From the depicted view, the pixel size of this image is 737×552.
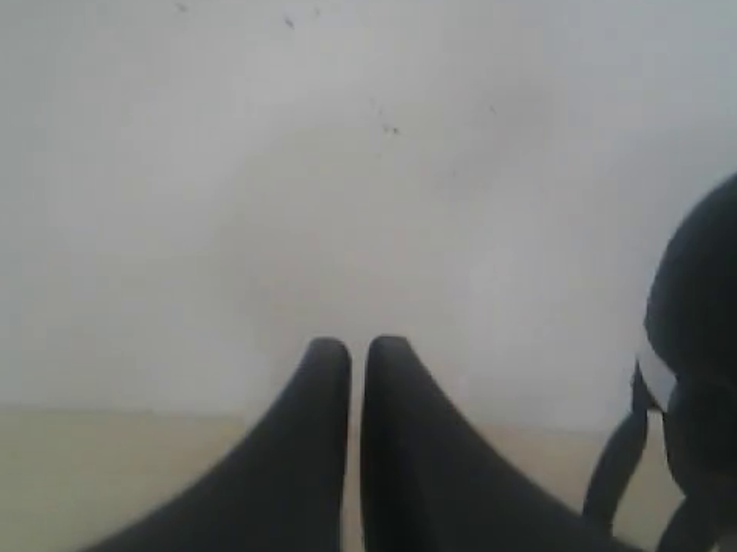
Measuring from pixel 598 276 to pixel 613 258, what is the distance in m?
0.024

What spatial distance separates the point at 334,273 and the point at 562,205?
9.05 inches

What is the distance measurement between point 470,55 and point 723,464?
0.436 m

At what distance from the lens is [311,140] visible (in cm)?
69.0

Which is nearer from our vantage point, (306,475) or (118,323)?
(306,475)

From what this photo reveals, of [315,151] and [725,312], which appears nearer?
[725,312]

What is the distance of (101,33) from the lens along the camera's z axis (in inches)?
25.29

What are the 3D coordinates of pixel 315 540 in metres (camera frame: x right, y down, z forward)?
(-0.004, 0.021, 0.064)

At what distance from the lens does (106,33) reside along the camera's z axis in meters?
0.643

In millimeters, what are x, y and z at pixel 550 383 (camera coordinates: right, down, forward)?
(190, 112, 815)

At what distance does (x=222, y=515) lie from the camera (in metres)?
0.068

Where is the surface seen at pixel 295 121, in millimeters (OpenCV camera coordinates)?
(-66, -140, 683)

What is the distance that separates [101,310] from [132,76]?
0.230m

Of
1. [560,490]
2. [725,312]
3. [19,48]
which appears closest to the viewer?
[725,312]

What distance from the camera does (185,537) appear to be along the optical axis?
0.063 meters

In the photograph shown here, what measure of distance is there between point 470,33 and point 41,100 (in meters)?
0.382

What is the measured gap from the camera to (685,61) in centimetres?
68.4

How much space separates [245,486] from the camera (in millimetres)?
74

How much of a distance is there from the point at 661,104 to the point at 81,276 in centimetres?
56.6

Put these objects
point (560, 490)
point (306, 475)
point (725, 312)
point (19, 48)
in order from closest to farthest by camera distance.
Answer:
point (306, 475)
point (725, 312)
point (19, 48)
point (560, 490)

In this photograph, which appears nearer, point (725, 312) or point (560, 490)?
point (725, 312)

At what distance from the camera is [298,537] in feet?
0.209

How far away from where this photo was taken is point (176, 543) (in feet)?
0.203
